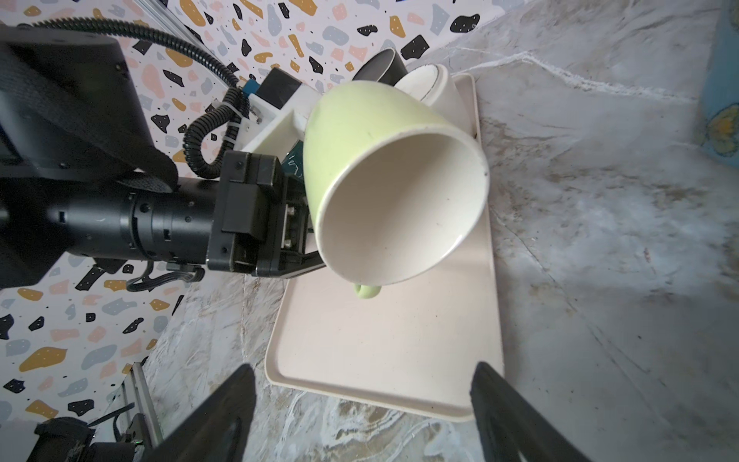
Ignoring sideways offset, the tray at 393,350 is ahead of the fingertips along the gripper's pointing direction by 101 millimetres.
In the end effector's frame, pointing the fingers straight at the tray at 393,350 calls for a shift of 25 millimetres to the right and 107 millimetres down.
